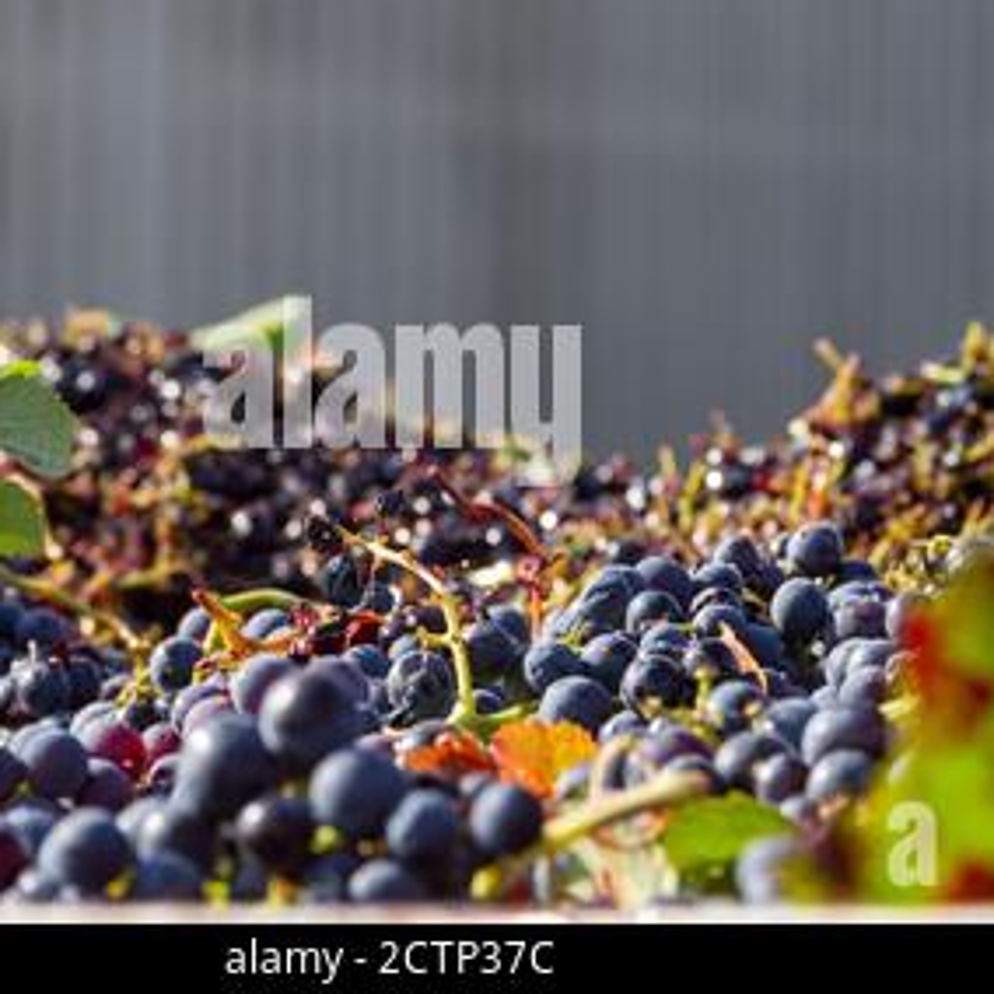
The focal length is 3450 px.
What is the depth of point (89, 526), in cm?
95.8
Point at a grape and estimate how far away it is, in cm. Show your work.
Location: (306, 719)
Endpoints: (271, 750), (341, 684)
Size in the image = √((341 - 271)² + (750 - 684)²) = 96 px
True size ≈ 1.5 cm
Depth = focal length × true size / size in the image = 3450 × 1.5 / 96 = 53.9 cm
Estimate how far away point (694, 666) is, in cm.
61.2
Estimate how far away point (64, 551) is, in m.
0.935
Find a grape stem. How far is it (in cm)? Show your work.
Location: (593, 824)
Endpoints: (474, 890), (698, 775)
Size in the image = √((698 - 474)² + (890 - 775)²) = 252 px
True size ≈ 3.8 cm
Depth = focal length × true size / size in the image = 3450 × 3.8 / 252 = 52.0 cm
